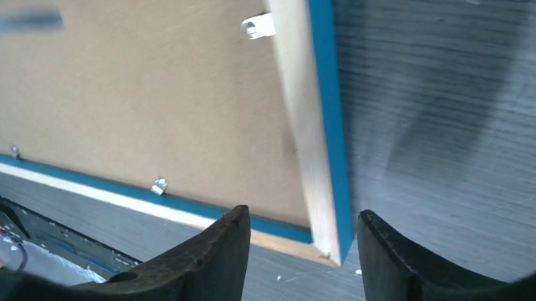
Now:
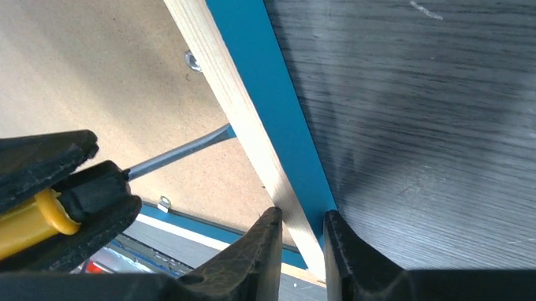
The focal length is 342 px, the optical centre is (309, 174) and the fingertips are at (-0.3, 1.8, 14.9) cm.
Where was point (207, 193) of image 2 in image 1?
[217, 169]
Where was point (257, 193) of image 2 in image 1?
[275, 166]
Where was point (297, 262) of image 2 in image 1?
[301, 237]
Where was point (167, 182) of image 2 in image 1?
[173, 159]
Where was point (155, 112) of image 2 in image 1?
[189, 79]
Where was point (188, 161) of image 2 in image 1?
[207, 133]
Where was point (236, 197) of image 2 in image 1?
[250, 172]
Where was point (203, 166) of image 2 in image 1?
[223, 139]
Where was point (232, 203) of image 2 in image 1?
[243, 179]
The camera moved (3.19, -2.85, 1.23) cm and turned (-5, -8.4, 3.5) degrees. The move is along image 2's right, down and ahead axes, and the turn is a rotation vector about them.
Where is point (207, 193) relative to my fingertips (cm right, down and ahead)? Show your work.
Match in image 1: (217, 169)
Lens distortion: small
With the camera's turn undone = (217, 169) rotated by (5, 8.4, -3.5) degrees = (268, 144)
Parallax in x = 268 - 207 = 61 px
Pixels from centre = 268 - 309 = -41 px
Depth = (focal length · move right - pixels from centre · move ahead) / parallax = (342 · 3.19 - (-41) · 1.23) / 61 = (1090.98 - (-50.43)) / 61 = 1141.41 / 61 = 18.7 cm
Right of the camera = (x - centre x) · depth / focal length = (207 - 309) · 18.7 / 342 = -5.6 cm
Down from the camera = (y - centre y) · depth / focal length = (193 - 174) · 18.7 / 342 = 1.0 cm
Offset = (right, down, depth) - fingertips = (-5.6, 1.0, 18.7) - (-0.3, 1.8, 14.9) = (-5.3, -0.8, 3.8) cm
If I closed now, would that point be between the fingertips? no
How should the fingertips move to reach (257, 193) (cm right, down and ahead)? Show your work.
Match in image 1: (275, 166)
Lens distortion: small
With the camera's turn undone = (275, 166) rotated by (5, 8.4, -3.5) degrees = (324, 137)
Parallax in x = 324 - 257 = 67 px
Pixels from centre = 324 - 309 = 15 px
Depth = (focal length · move right - pixels from centre · move ahead) / parallax = (342 · 3.19 - 15 · 1.23) / 67 = (1090.98 - 18.45) / 67 = 1072.53 / 67 = 16.0 cm
Right of the camera = (x - centre x) · depth / focal length = (257 - 309) · 16.0 / 342 = -2.4 cm
Down from the camera = (y - centre y) · depth / focal length = (193 - 174) · 16.0 / 342 = 0.9 cm
Offset = (right, down, depth) - fingertips = (-2.4, 0.9, 16.0) - (-0.3, 1.8, 14.9) = (-2.1, -0.9, 1.1) cm
If I closed now, would that point be between the fingertips? maybe
